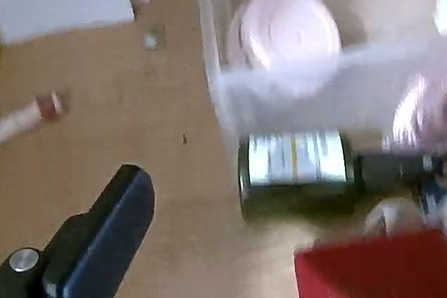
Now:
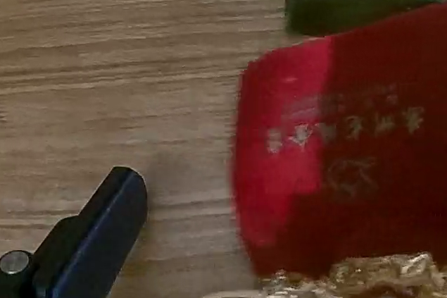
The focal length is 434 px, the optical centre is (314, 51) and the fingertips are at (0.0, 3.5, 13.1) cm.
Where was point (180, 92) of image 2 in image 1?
[185, 272]
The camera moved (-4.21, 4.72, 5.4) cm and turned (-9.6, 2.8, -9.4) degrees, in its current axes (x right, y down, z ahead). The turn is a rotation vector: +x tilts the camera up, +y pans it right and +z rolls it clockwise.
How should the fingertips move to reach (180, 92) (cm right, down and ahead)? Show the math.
In image 1: (185, 272)
Lens distortion: too large to triangulate
Depth by eye: about 13.9 cm
Right of the camera: about -4.5 cm
Down from the camera: about 1.3 cm
Offset = (right, down, depth) - fingertips = (-4.5, 1.3, 13.9) - (0.0, 3.5, 13.1) = (-4.5, -2.2, 0.8) cm
Would the fingertips close on that exact spot? maybe
